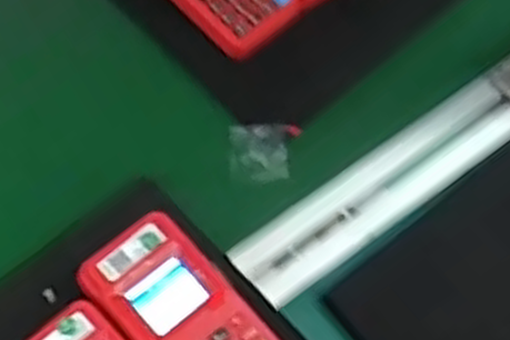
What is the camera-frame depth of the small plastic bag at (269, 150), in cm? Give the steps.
Opposite edges: (228, 133), (301, 133)
True span across the line of sight: about 4.6 cm
Span in pixels = 301 - 228 = 73 px
Focal length: about 870 px
Distance from the camera = focal length * true span / span in pixels = 870 * 4.6 / 73 = 54.8 cm
